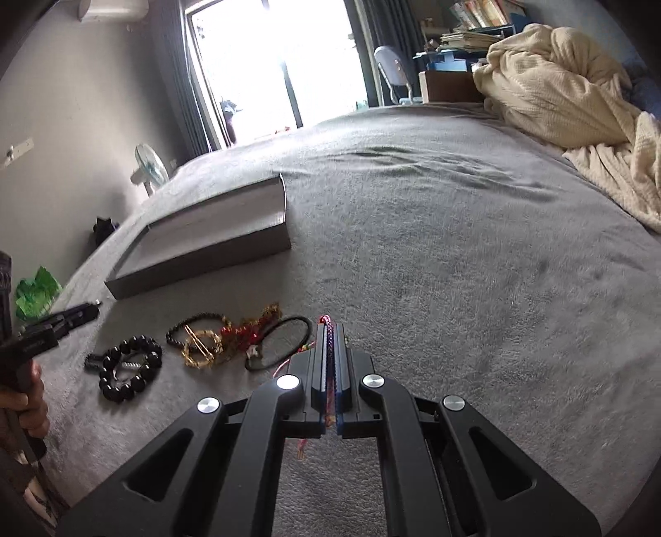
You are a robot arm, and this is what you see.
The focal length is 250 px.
Question: What's the distance from my viewpoint to the point at [391, 363] in mm? Answer in a sentence.
Answer: In camera coordinates, the point at [391, 363] has a depth of 161 mm.

Question: Of the two, the point at [414, 259] and the point at [431, 415], which is closest to the camera? Answer in a sentence.
Answer: Of the point at [431, 415] and the point at [414, 259], the one nearer the lens is the point at [431, 415].

Question: As seen in the photo, which lies farther from the camera: the point at [300, 108] or the point at [359, 276]? Answer in a sentence.
Answer: Of the pair the point at [300, 108] and the point at [359, 276], the one farther out is the point at [300, 108].

Question: Tell me the distance between the point at [370, 84] and the point at [391, 363]. Answer in mm. Answer in a sentence.
Answer: The distance of the point at [370, 84] from the point at [391, 363] is about 2687 mm.

Question: Camera-to-point at [370, 84] range in mm? Tell me briefly.
Answer: The scene depth at the point at [370, 84] is 2007 mm.

